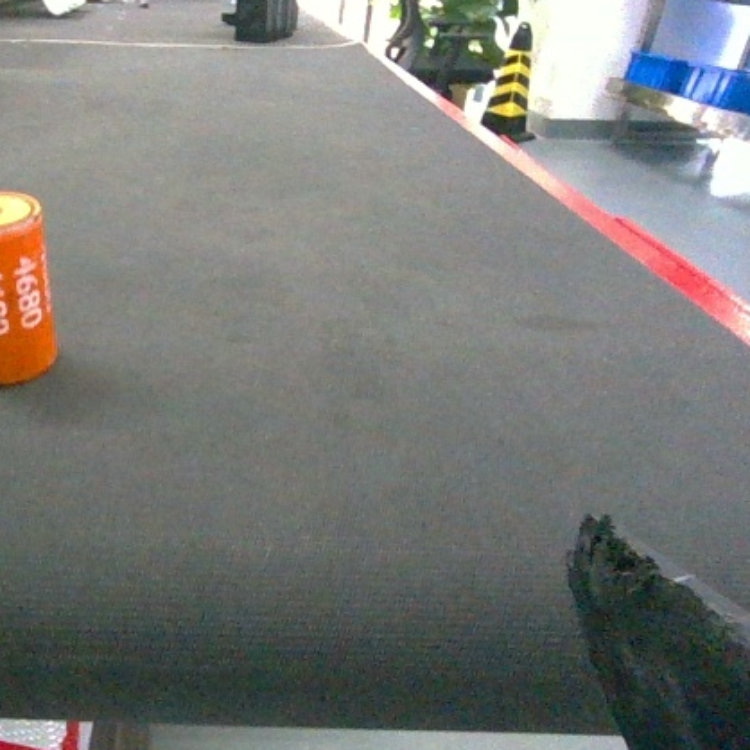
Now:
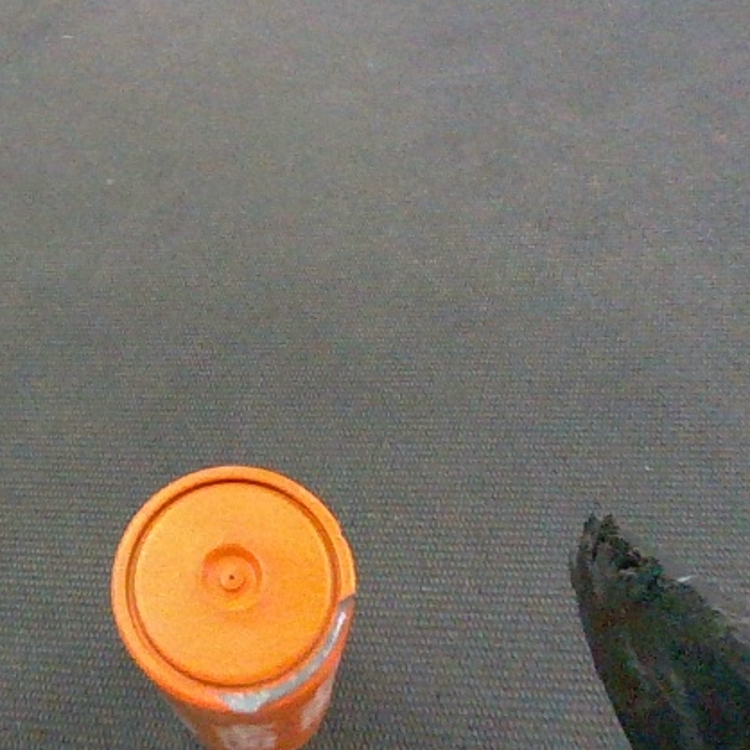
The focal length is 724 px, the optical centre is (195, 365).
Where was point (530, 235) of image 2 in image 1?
[220, 236]
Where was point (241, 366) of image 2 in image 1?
hidden
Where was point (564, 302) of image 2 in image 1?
[227, 256]
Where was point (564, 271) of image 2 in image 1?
[232, 247]
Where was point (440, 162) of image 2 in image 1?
[182, 211]
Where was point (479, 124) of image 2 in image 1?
[211, 200]
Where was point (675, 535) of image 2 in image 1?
[247, 321]
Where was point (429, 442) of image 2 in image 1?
[135, 293]
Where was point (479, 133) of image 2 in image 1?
[209, 203]
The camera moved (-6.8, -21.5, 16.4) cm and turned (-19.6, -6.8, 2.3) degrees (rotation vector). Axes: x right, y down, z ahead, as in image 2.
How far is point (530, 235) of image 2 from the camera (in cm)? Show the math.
Match in image 1: (220, 236)
Lens distortion: small
Without the rotation = (220, 236) rotated by (19.6, 6.8, -2.3) degrees = (305, -55)
Disparity in y = -55 - 235 = -290 px
Pixels from centre = -55 - 365 = -420 px
Depth = (focal length × move down - pixels from centre × move ahead) / disparity = (724 × (-21.5) - (-420) × 16.4) / (-290) = (-15566 - (-6888)) / (-290) = -8678 / (-290) = 29.9 cm
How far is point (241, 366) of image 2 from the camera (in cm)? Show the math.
Match in image 1: hidden, so can't triangulate
Estimated depth ≈ 26.5 cm
